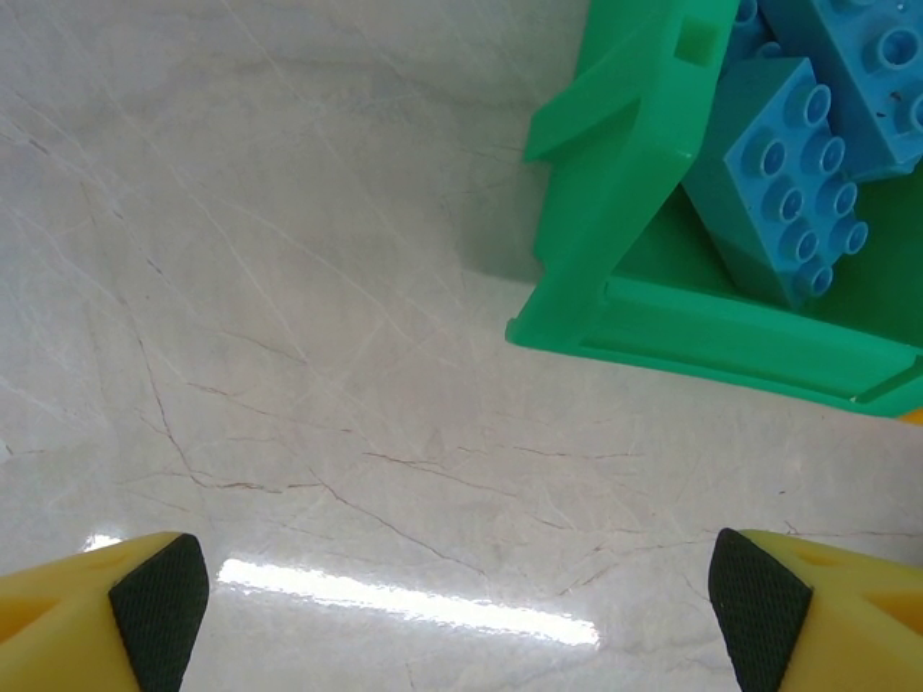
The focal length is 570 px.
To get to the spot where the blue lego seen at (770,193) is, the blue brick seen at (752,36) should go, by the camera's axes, 0.0cm to the right, 4.3cm down and 0.7cm back.
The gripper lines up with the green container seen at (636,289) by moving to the right.
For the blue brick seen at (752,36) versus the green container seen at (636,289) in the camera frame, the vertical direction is up.
